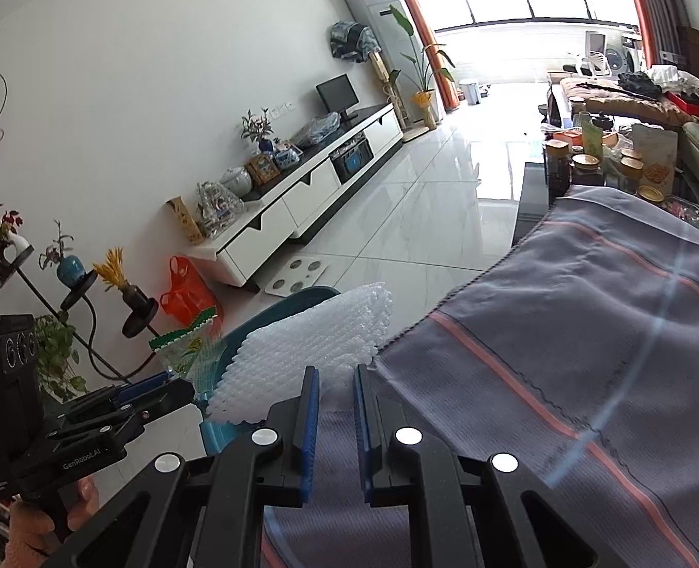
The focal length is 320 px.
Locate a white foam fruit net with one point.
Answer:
[308,347]

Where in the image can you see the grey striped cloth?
(597, 352)

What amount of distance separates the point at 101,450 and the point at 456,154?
2.540 m

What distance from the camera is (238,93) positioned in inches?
67.68

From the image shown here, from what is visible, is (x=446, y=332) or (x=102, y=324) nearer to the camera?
(x=446, y=332)

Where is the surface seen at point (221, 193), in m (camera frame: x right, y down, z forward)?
(-0.700, -0.509, 1.610)

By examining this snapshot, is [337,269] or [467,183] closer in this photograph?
[337,269]

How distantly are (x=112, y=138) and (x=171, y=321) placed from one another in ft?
3.540

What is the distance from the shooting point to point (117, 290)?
4.293 ft

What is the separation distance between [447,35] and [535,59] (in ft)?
4.008

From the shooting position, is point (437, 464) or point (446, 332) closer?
point (437, 464)

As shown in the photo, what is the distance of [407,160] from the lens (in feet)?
7.793

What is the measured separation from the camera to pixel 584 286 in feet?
0.548

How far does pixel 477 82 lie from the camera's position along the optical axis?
9.763 ft

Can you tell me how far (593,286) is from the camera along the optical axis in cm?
16.5

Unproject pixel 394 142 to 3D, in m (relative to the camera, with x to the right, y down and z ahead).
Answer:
(0.394, -1.207, 2.518)

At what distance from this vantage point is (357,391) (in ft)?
0.335

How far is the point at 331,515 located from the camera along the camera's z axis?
127 mm

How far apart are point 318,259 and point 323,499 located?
5.300 feet
